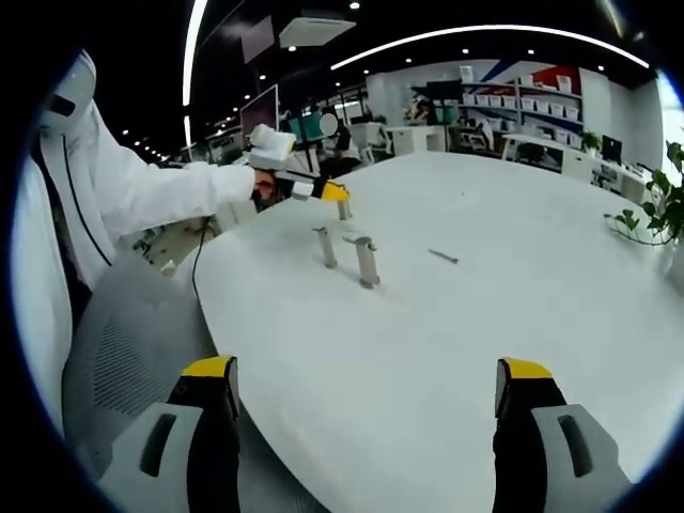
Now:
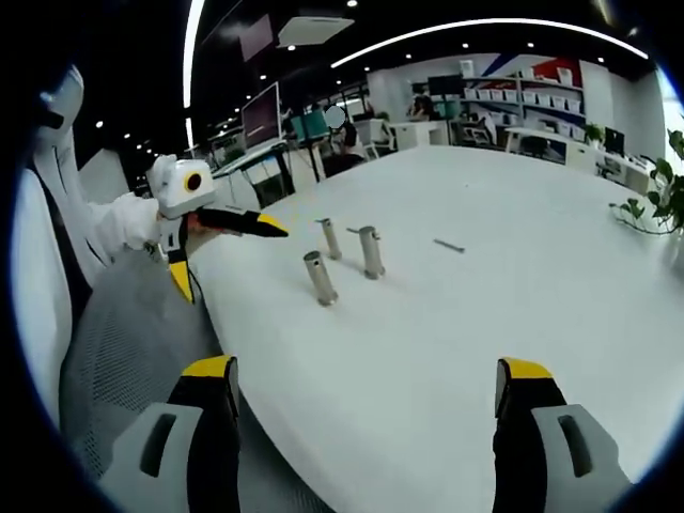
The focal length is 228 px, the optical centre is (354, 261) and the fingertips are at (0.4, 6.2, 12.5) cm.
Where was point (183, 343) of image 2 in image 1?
[178, 347]
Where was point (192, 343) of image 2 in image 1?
[187, 347]
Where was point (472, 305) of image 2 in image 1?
[465, 314]
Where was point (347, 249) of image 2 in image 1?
[343, 258]
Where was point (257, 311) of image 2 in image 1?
[254, 316]
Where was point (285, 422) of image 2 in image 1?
[282, 425]
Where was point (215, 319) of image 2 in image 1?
[211, 322]
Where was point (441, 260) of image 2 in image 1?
[435, 270]
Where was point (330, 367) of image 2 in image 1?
[327, 371]
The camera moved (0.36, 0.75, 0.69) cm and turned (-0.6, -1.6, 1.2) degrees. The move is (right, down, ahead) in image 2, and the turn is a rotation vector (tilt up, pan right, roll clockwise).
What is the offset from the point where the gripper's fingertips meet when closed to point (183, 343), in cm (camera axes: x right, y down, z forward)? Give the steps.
Same point in image 1: (178, 347)
Lens distortion: too large to triangulate
Depth: about 21.1 cm
Right of the camera: about -21.4 cm
Down from the camera: about 10.2 cm
From the fingertips = (right, down, depth) - fingertips = (-21.4, 10.2, 21.1) - (0.4, 6.2, 12.5) = (-21.8, 4.0, 8.6) cm
If I closed now, would that point be between the fingertips? no
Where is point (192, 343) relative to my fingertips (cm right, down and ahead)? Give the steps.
Same point in image 1: (187, 347)
Lens distortion: too large to triangulate
Depth: about 22.8 cm
Right of the camera: about -21.2 cm
Down from the camera: about 10.7 cm
From the fingertips = (right, down, depth) - fingertips = (-21.2, 10.7, 22.8) - (0.4, 6.2, 12.5) = (-21.6, 4.5, 10.3) cm
If I closed now, would that point be between the fingertips? no
